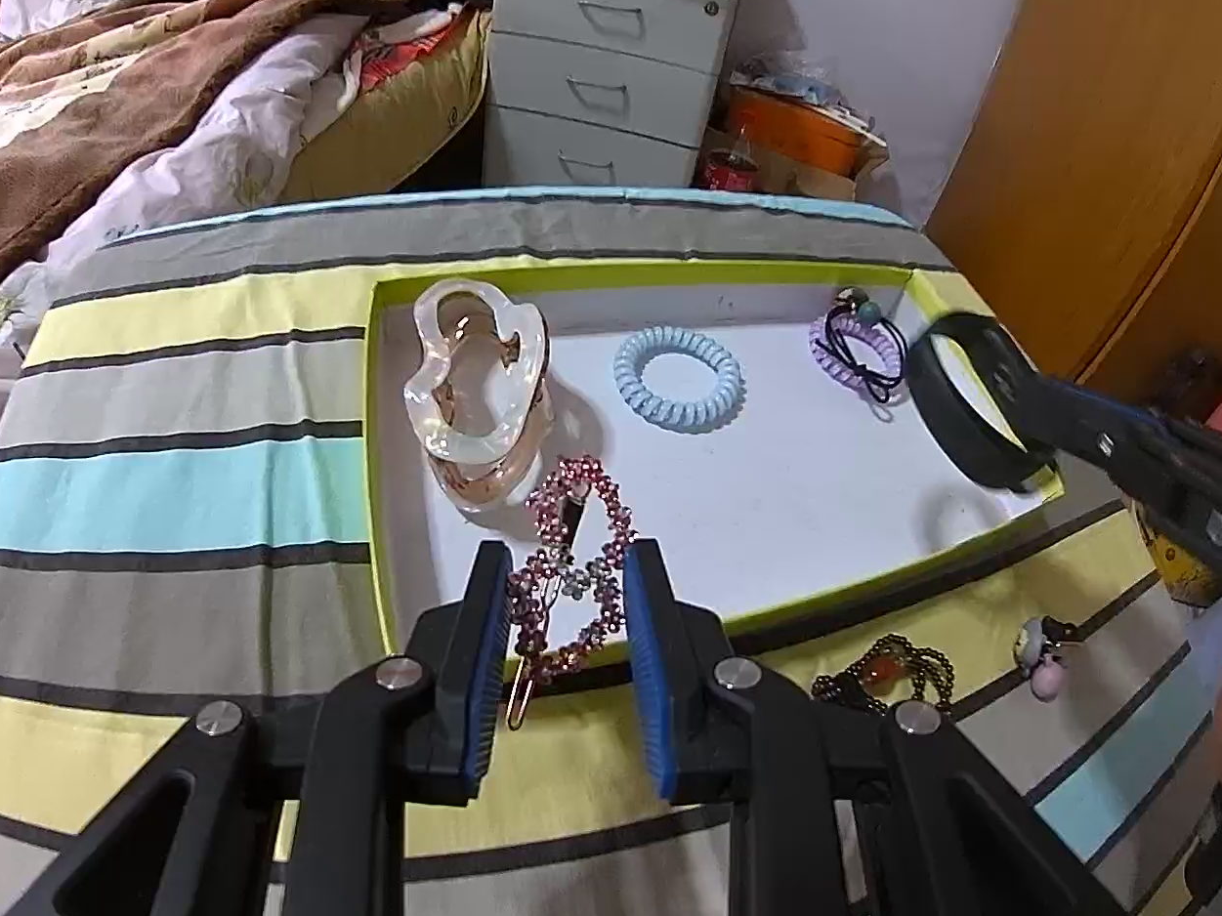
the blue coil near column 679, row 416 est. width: 2 inches
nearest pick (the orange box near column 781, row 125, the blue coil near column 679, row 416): The blue coil
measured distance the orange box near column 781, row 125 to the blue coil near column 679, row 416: 42 inches
